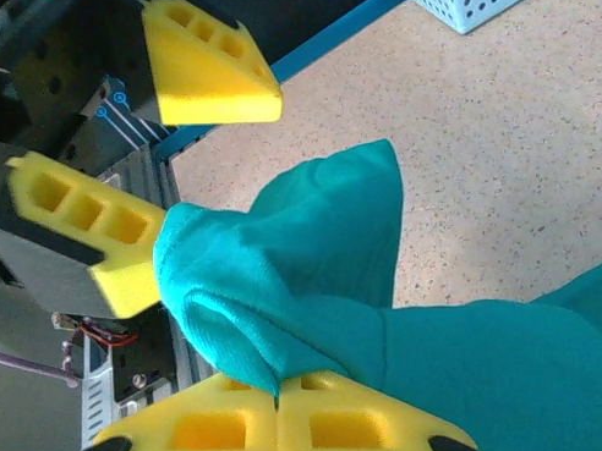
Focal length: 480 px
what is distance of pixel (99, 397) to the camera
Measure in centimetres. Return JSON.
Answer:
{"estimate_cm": 48.9}
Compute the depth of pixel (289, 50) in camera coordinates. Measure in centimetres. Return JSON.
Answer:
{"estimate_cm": 72.0}
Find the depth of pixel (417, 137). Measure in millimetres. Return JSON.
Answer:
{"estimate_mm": 494}
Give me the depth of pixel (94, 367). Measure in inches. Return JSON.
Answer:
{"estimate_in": 20.3}
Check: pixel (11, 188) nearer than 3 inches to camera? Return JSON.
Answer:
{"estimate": false}
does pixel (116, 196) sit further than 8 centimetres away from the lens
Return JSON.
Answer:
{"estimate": true}
